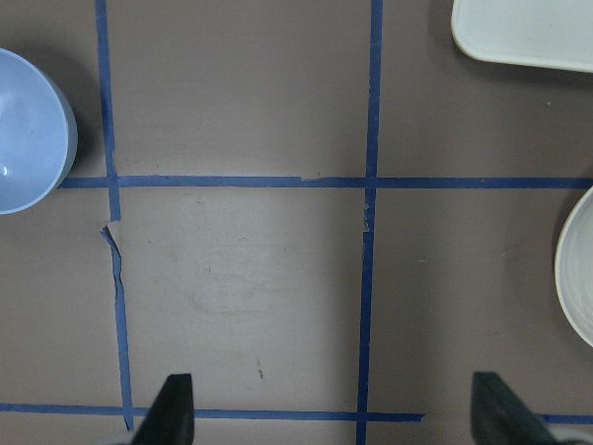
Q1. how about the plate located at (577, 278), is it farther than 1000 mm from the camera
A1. no

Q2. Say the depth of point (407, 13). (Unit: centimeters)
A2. 39.4 cm

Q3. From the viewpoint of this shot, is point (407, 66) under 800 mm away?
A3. yes

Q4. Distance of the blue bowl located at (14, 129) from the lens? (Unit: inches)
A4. 16.3 in

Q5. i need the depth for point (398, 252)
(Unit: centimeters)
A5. 43.3 cm

